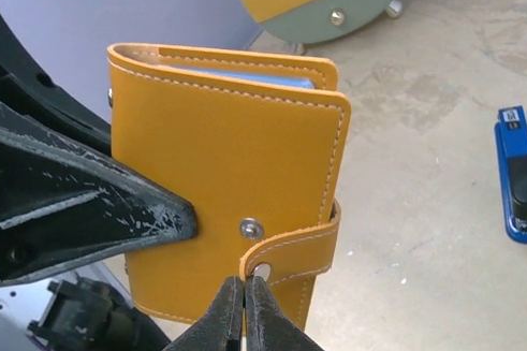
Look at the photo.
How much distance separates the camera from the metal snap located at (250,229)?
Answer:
16.0cm
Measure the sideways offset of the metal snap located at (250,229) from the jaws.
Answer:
Right: 0.2cm
